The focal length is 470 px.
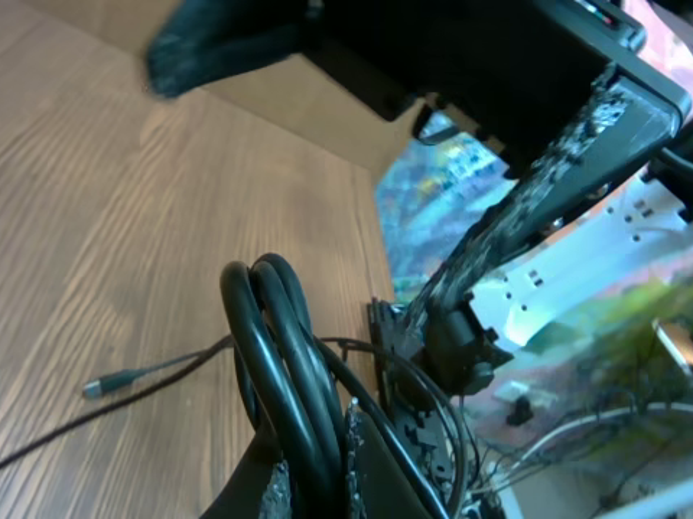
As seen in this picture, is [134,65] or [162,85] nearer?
[162,85]

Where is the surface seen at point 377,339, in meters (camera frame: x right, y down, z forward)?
(0.040, 0.105, 0.620)

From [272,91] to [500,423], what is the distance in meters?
1.454

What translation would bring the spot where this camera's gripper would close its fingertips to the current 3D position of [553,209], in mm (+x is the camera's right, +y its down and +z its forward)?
(56, -46, 22)

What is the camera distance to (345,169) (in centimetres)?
93.9

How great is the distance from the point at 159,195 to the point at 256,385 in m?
0.574

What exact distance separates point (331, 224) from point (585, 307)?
946 millimetres

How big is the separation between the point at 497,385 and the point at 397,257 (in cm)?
70.5

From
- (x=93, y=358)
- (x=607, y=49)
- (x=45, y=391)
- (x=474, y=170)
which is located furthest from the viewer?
(x=474, y=170)

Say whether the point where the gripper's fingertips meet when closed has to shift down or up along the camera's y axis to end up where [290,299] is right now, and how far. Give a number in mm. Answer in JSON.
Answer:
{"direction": "up", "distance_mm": 26}

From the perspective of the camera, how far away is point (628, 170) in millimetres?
124

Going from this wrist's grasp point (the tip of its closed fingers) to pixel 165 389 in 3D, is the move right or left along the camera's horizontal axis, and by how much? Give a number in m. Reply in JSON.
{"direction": "left", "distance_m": 0.163}

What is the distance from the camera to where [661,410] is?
1.231 meters

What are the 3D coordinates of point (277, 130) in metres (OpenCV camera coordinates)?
(-0.132, -0.248, 0.895)

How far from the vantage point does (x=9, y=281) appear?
0.413 metres

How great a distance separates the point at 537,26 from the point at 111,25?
84.0cm

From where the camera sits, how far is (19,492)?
1.042 feet

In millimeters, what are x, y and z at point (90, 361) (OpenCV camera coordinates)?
(-229, 91, 407)

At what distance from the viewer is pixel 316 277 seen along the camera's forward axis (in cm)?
66.0

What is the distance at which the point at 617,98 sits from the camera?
0.398 ft

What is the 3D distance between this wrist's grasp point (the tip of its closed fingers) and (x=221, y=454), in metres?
0.368

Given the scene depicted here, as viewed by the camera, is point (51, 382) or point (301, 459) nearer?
point (301, 459)

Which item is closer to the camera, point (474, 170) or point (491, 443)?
point (474, 170)

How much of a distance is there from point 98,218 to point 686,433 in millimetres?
2056

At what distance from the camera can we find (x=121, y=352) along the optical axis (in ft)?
1.405

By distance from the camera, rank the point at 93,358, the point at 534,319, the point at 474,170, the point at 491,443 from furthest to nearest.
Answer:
1. the point at 491,443
2. the point at 474,170
3. the point at 534,319
4. the point at 93,358

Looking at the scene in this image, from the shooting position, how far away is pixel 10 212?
46.1 centimetres
